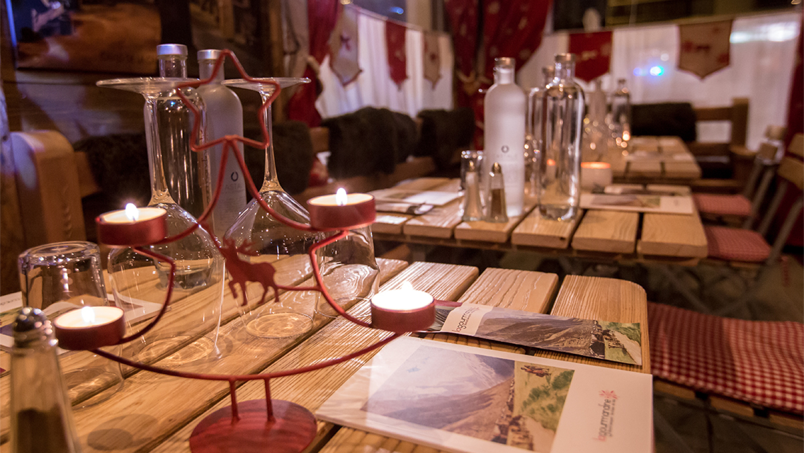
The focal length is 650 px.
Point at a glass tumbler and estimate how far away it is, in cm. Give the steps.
Position in the image: (64, 294)
Endpoints: (52, 244), (98, 400)
Size in pixels = sqrt((98 - 52)^2 + (400 - 244)^2) = 163 px
Physical size: about 12.9 cm
Depth = focal length * physical size / size in pixels = 650 * 12.9 / 163 = 51.4 cm
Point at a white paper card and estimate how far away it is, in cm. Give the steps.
Position in the image: (637, 202)
Endpoints: (581, 200), (691, 205)
Size in pixels = sqrt((691 - 581)^2 + (205 - 200)^2) = 110 px
Physical size: about 20.5 cm
Depth = focal length * physical size / size in pixels = 650 * 20.5 / 110 = 121.1 cm
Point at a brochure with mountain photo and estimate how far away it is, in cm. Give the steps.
Position in the image: (543, 331)
Endpoints: (436, 315), (640, 346)
Size in pixels = sqrt((640 - 436)^2 + (346 - 315)^2) = 206 px
Physical size: about 18.8 cm
Depth = focal length * physical size / size in pixels = 650 * 18.8 / 206 = 59.3 cm
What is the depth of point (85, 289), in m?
0.527
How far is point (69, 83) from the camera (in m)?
1.386
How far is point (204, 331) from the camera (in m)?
0.591
